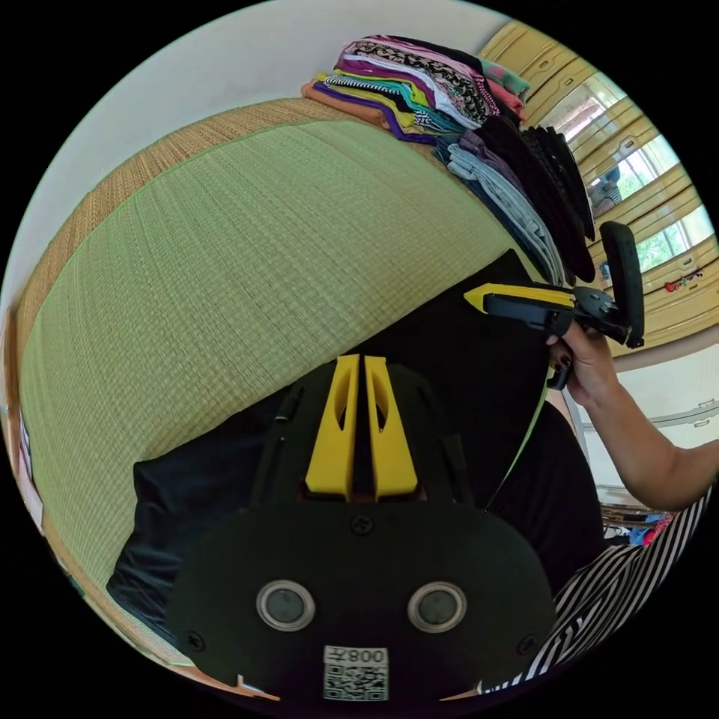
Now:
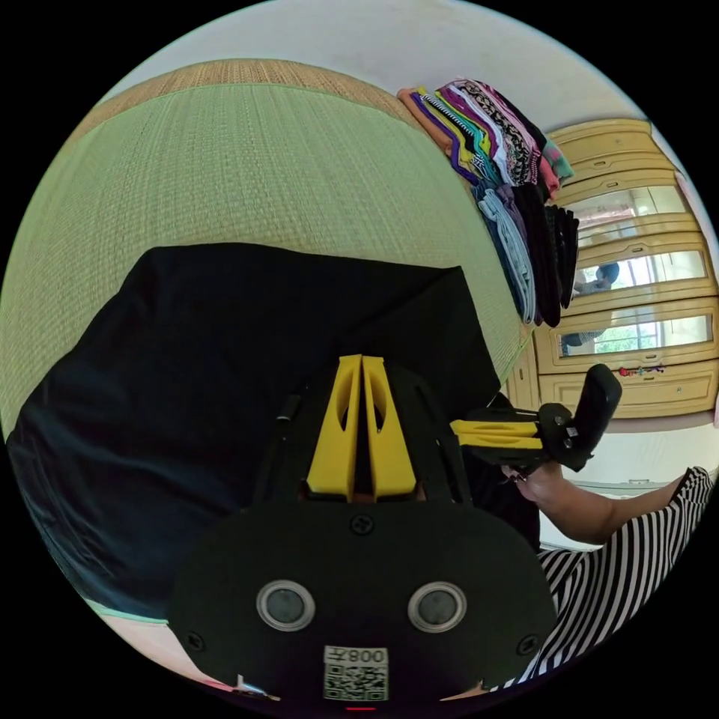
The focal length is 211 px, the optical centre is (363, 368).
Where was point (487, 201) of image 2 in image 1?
[457, 160]
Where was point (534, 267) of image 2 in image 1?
[543, 216]
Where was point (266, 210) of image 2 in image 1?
[192, 373]
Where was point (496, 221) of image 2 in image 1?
[477, 179]
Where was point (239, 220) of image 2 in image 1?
[177, 400]
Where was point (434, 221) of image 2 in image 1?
[396, 234]
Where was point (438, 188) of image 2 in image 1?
[388, 180]
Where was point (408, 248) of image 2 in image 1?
[368, 307]
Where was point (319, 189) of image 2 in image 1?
[231, 305]
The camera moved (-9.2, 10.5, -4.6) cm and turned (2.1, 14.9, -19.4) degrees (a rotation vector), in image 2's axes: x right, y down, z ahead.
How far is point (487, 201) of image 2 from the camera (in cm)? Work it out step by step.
In image 1: (457, 160)
Lens distortion: too large to triangulate
Estimated depth ≈ 41.8 cm
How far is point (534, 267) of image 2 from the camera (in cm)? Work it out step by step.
In image 1: (543, 216)
Lens distortion: too large to triangulate
Estimated depth ≈ 43.1 cm
